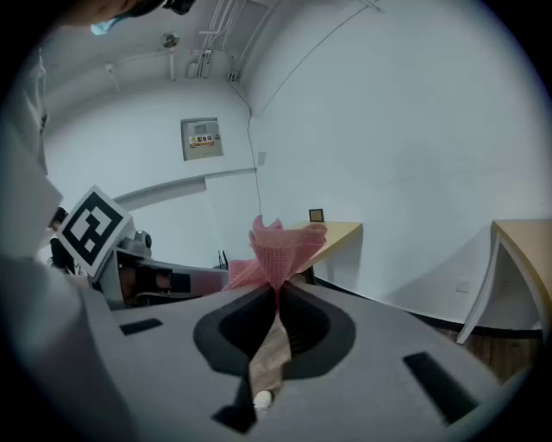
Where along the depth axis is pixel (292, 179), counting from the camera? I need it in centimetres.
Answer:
About 123.8 cm.
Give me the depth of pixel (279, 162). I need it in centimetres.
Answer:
About 133.7 cm.
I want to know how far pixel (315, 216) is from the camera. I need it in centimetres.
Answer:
About 111.1 cm.
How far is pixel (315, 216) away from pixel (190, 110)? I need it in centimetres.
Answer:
About 193.2 cm.
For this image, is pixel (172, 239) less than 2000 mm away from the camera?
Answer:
Yes.
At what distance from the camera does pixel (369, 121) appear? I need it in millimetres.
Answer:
About 543 mm.
